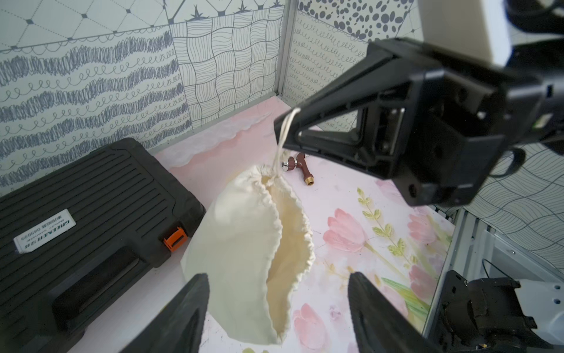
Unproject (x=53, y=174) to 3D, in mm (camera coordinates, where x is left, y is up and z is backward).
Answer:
(439, -5, -386)

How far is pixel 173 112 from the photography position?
21.95 inches

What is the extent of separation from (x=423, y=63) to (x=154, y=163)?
0.49 meters

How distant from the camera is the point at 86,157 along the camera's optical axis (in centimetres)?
41.9

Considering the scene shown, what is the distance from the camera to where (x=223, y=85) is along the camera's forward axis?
2.077ft

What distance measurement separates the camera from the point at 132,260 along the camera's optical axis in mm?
357

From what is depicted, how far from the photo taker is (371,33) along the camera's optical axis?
1.752 feet

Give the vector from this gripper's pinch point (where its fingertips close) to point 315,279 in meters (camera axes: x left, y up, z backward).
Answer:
(-0.077, -0.161, -0.321)

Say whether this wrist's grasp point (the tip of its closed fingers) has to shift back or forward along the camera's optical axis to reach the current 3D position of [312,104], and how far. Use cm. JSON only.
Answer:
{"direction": "forward", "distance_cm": 2.8}

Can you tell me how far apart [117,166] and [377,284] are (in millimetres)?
604

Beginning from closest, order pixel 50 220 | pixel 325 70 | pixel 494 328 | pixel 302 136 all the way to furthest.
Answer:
pixel 302 136, pixel 494 328, pixel 50 220, pixel 325 70

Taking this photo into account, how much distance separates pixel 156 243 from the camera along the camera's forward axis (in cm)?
34.5

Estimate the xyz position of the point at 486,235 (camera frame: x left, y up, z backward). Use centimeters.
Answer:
(-57.0, -16.3, -53.9)

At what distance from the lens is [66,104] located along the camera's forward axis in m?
0.38

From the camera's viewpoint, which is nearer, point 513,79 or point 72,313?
point 513,79

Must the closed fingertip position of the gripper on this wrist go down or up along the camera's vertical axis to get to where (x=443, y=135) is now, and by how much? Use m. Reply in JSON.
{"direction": "up", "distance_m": 0.067}

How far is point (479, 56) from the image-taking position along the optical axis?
0.10 m

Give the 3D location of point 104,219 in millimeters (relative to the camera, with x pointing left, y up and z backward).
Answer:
(309, -79, -351)

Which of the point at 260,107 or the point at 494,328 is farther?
the point at 260,107

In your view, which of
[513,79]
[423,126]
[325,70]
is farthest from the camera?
[325,70]

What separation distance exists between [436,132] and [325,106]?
5.8 cm

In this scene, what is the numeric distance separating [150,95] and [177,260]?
37.0cm

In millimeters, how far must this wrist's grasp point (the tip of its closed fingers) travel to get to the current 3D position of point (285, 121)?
87

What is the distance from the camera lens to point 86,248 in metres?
0.32

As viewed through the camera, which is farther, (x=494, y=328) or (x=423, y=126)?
(x=494, y=328)

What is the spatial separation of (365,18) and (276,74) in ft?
1.19

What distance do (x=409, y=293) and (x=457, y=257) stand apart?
0.593 ft
